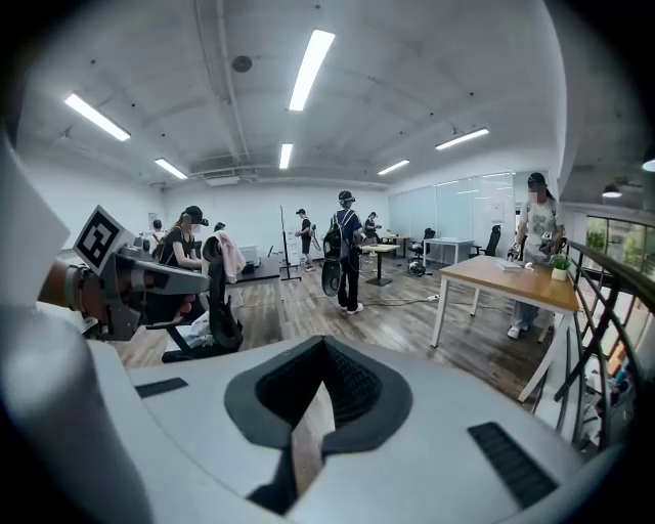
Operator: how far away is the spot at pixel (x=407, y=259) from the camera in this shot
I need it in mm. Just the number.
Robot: 4796
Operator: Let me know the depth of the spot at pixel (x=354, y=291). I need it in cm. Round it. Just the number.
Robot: 196
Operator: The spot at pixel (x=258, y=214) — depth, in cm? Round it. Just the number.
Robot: 470
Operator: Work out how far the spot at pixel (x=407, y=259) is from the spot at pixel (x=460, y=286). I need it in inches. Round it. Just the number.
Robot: 97
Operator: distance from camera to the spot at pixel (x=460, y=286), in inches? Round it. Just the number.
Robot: 94
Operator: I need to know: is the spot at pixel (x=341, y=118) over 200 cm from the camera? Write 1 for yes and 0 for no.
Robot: 1
